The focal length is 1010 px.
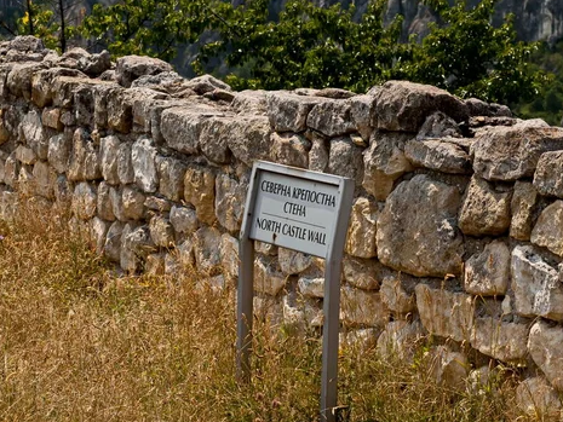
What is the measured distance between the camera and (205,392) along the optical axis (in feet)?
13.2

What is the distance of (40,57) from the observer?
7607mm

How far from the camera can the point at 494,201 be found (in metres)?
3.73

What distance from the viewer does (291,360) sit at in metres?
4.17

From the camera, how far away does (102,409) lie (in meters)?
3.81

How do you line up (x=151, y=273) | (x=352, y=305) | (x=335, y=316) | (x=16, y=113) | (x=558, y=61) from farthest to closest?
(x=558, y=61), (x=16, y=113), (x=151, y=273), (x=352, y=305), (x=335, y=316)

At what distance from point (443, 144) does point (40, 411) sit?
1.86m

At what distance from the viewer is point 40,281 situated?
556 cm

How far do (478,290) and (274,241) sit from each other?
0.80 m

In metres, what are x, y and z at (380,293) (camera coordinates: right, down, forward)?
(0.42, 0.35, 4.22)

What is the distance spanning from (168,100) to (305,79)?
35.1 ft

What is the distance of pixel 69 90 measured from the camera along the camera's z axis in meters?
6.43

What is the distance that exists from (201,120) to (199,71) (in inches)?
489

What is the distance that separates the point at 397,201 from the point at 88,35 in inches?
594

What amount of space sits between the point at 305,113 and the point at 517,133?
124 cm

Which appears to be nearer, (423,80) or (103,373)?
(103,373)

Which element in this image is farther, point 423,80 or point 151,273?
point 423,80

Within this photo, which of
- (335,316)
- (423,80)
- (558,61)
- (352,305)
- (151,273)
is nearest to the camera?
(335,316)

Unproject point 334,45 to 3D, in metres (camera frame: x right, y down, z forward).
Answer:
(0.91, -2.83, 17.14)

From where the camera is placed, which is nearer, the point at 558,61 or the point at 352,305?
the point at 352,305

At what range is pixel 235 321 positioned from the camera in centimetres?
469

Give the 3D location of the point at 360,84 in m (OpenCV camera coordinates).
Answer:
(1.23, -1.99, 15.72)

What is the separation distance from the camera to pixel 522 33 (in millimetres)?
78699
